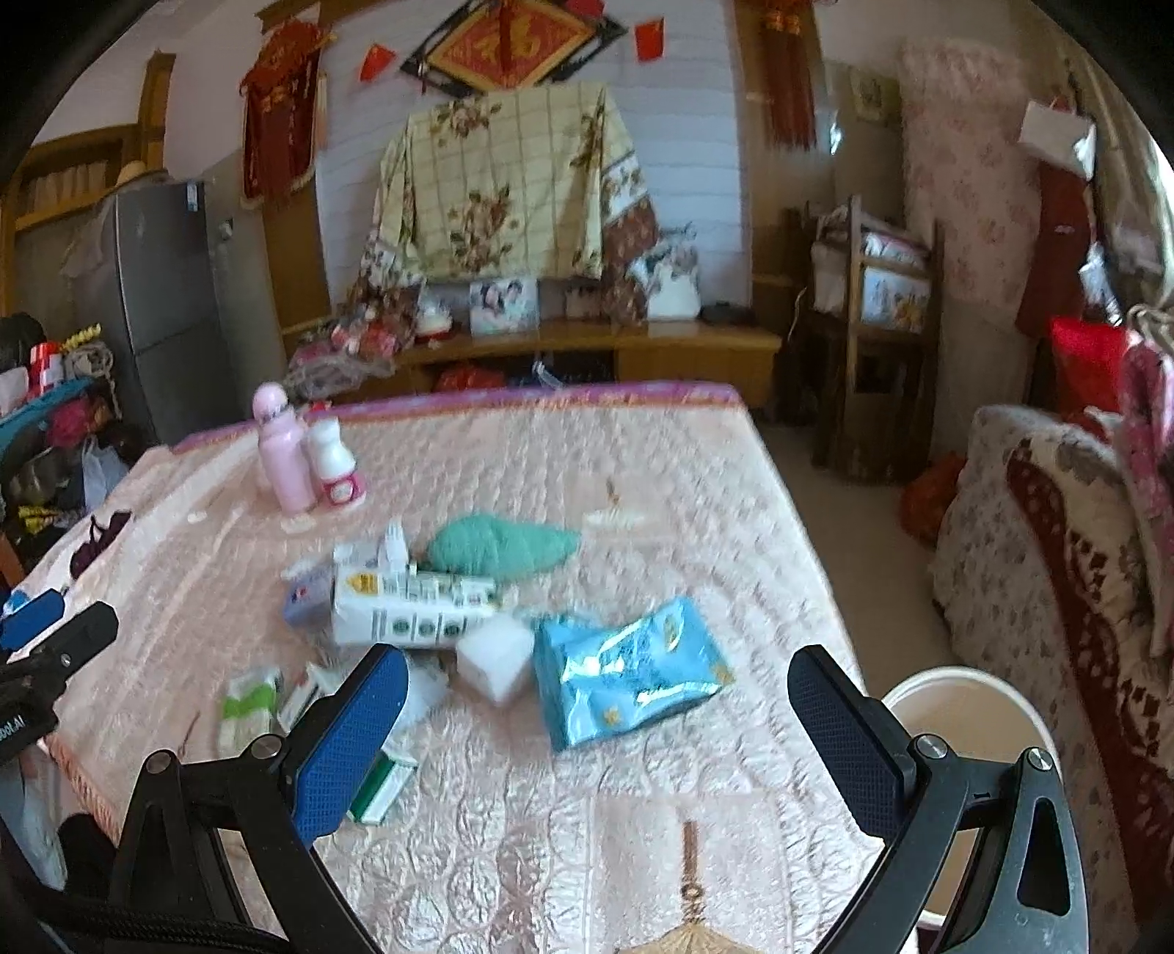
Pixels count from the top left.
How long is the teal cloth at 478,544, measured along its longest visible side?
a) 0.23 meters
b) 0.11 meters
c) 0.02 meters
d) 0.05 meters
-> b) 0.11 meters
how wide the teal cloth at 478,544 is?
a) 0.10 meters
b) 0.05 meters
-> b) 0.05 meters
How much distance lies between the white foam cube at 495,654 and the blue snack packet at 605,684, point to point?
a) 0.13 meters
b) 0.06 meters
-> b) 0.06 meters
